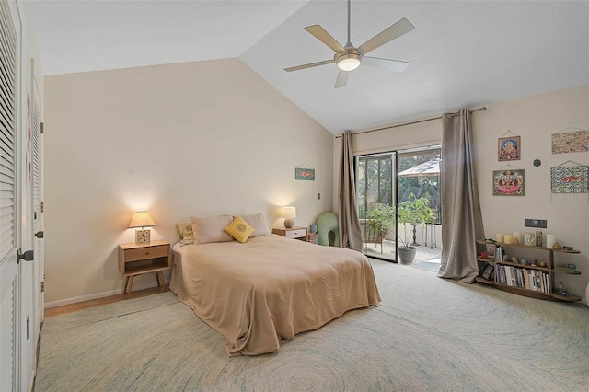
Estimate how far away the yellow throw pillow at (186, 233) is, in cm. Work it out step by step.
Opposite edges: (183, 222), (188, 244)
Actual size ≈ 31.2 cm
Apparent size = √((188 - 183)² + (244 - 222)²) = 23 px
Focal length ≈ 290 px
Depth = focal length × actual size / apparent size = 290 × 31.2 / 23 = 393.4 cm
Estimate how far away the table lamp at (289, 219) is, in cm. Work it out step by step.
Opposite edges: (288, 206), (288, 229)
Actual size ≈ 40.5 cm
Apparent size = 229 - 206 = 23 px
Depth = focal length × actual size / apparent size = 290 × 40.5 / 23 = 510.7 cm
